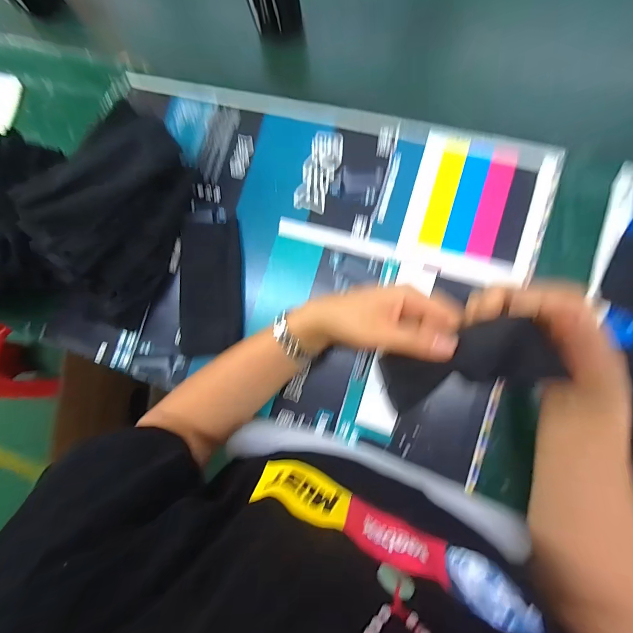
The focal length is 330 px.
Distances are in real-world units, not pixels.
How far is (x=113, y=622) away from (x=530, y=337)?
287 mm

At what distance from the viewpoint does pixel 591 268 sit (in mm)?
359

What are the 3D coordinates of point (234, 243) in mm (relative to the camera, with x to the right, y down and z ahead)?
(-103, -92, 418)

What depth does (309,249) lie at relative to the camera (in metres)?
0.406

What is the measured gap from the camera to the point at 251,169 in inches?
16.72

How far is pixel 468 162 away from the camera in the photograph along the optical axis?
38.5cm

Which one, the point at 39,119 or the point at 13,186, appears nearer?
the point at 13,186

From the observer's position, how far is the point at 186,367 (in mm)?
412

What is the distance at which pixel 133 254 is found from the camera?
39.2 centimetres

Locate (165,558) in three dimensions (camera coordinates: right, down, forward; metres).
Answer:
(-0.080, 0.127, 0.176)

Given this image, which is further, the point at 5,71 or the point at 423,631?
the point at 5,71

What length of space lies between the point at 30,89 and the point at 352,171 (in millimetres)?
467

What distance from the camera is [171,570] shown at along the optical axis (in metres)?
0.171

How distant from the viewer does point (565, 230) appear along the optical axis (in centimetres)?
36.8

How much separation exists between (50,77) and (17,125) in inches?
3.16

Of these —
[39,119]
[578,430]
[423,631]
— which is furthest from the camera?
[39,119]

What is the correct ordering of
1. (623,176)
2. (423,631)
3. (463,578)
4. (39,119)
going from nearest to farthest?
(423,631), (463,578), (623,176), (39,119)

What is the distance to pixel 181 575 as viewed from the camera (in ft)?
0.555

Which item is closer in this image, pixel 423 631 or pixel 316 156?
pixel 423 631

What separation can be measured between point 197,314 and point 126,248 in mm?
109

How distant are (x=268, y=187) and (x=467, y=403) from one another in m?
0.345

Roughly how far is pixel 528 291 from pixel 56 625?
31.6 cm

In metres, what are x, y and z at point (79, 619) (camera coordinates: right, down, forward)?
(-0.101, 0.130, 0.143)
